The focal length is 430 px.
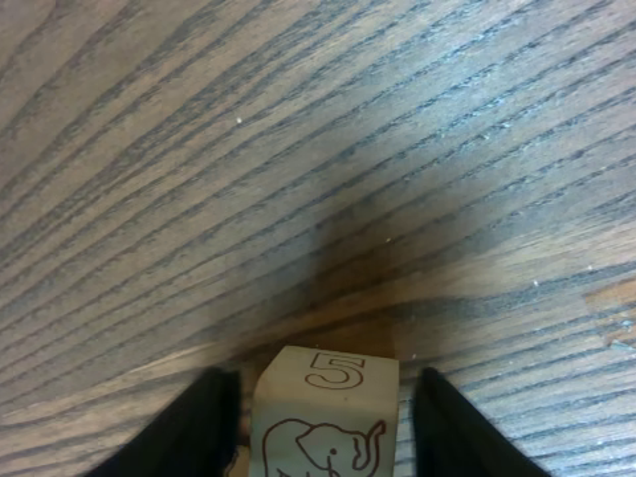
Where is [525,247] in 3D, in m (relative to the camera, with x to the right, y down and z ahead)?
(0.050, 0.002, 0.104)

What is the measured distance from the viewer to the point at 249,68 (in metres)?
0.114

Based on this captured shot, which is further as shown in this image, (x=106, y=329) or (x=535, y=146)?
(x=106, y=329)

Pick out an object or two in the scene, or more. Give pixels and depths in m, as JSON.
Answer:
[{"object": "pale wooden cube", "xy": [323, 427], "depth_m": 0.088}]

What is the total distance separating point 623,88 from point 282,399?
0.335 feet

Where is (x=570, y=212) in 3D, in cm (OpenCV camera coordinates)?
(5.9, -0.6, 10.2)

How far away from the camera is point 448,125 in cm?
10.5

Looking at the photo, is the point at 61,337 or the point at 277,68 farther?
the point at 61,337

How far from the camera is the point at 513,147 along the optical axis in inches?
4.05

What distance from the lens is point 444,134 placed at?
10.6 cm

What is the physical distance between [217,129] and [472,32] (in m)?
0.068

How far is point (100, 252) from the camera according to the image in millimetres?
128

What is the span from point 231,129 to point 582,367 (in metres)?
0.107

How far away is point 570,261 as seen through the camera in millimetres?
103

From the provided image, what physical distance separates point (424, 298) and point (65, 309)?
108 millimetres

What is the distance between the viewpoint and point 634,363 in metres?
0.102

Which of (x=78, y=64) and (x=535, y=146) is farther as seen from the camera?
(x=78, y=64)

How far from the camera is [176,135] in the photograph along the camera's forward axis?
119 millimetres
